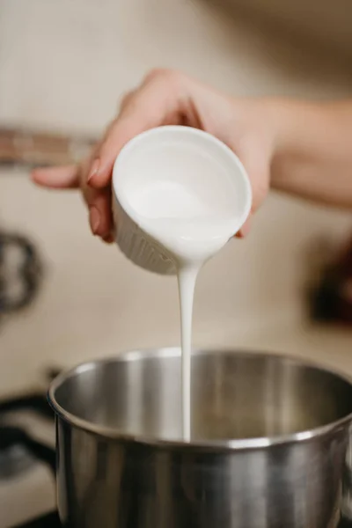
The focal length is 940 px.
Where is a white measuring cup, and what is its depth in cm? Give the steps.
Pixel: (169, 173)
Endpoints: (116, 230), (227, 147)
Apparent span = sqrt((227 - 116)**2 + (230 - 147)**2) = 139 px
True span ~ 7.8 cm
Depth = focal length * true span / apparent span = 940 * 7.8 / 139 = 52.7 cm
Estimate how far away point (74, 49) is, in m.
0.777
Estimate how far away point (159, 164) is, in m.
0.534
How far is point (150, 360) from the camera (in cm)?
57.4
